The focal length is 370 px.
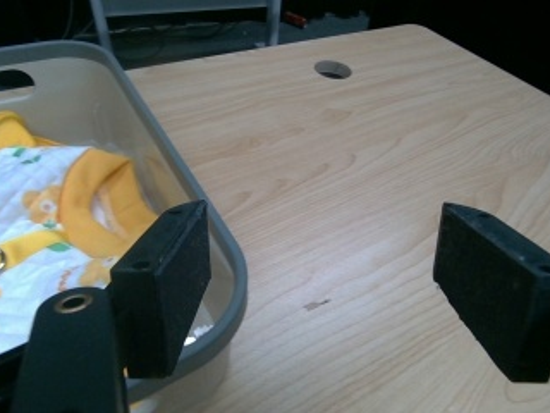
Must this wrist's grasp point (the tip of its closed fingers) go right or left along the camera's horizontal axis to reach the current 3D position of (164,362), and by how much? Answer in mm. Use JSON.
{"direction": "left", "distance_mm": 35}

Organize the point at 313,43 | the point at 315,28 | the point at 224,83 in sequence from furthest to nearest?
the point at 315,28
the point at 313,43
the point at 224,83

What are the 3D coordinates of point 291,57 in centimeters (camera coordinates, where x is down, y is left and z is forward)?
(-19.7, -2.2, 49.4)

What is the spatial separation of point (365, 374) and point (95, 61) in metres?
0.292

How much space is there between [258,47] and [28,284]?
1934 millimetres

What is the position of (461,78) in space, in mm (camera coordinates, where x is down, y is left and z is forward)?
(-176, -256, 502)

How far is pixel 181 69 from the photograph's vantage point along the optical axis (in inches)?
17.55

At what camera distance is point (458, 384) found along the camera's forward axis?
0.224 meters

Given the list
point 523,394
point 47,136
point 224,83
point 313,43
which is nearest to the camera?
point 523,394

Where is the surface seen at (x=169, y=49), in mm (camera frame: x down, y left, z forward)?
(-781, 524, 1864)

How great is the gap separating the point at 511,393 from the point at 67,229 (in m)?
0.298

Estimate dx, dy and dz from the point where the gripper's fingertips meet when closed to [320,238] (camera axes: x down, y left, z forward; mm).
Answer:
(17, -22, 179)

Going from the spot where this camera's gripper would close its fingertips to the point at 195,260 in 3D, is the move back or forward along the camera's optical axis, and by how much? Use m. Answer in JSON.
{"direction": "back", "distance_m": 0.025}

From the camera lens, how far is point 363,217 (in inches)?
12.20

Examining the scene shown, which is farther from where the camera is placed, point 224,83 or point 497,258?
point 224,83

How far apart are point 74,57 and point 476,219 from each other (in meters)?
0.306

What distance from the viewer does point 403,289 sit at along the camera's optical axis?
0.266 metres

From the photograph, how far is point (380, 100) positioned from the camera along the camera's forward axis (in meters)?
0.441

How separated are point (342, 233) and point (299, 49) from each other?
1.054 ft

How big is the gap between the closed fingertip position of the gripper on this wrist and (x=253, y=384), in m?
0.141

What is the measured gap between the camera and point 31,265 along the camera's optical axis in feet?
0.722

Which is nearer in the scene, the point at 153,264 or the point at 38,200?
the point at 153,264

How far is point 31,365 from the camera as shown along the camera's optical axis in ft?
0.174

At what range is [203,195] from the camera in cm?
19.1

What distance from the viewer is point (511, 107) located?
18.20 inches

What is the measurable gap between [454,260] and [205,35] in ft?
7.108

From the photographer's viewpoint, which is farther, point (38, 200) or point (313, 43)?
point (313, 43)
